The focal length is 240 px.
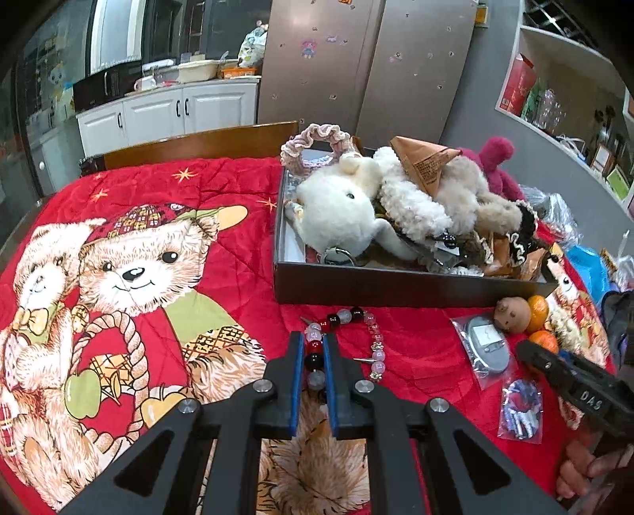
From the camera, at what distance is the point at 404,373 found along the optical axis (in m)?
0.138

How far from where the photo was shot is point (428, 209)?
140mm

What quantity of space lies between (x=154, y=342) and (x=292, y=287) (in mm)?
95

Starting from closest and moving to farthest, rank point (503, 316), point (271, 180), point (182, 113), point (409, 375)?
point (409, 375), point (503, 316), point (271, 180), point (182, 113)

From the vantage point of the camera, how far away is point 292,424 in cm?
6.2

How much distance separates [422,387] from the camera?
13.3 cm

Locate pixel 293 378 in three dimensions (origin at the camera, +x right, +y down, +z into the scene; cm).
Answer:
(-0.7, 3.8, 8.2)

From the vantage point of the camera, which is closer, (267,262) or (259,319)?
(259,319)

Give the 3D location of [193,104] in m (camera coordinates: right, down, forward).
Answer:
(-0.687, -0.980, 1.038)

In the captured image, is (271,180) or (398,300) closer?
(398,300)

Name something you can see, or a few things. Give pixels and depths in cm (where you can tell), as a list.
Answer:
- white plush (336, 210): 14.5 cm
- magenta plush (493, 156): 19.2 cm
- bracelet (317, 359)
- dark box (396, 283): 14.8 cm
- bright red quilted cover (222, 238): 19.2 cm

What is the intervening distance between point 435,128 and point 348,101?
460 mm

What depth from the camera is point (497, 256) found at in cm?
18.7

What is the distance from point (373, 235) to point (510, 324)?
0.481ft

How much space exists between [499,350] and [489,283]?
0.193 ft

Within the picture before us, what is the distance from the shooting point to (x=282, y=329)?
14.8 cm

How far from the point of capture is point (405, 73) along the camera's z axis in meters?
0.730

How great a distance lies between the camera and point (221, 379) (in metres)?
0.120
